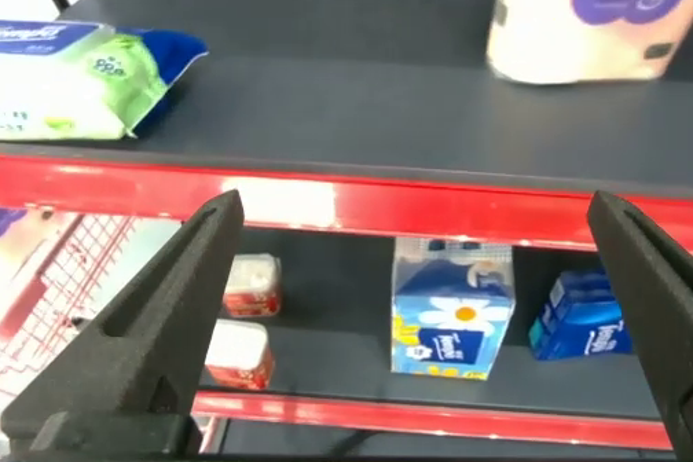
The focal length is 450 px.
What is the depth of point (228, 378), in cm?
61.0
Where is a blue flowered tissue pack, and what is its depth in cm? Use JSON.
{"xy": [451, 275], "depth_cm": 50.8}
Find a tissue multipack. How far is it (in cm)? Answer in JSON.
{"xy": [579, 329], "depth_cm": 58.9}
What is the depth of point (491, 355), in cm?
57.4
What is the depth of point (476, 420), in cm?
61.3
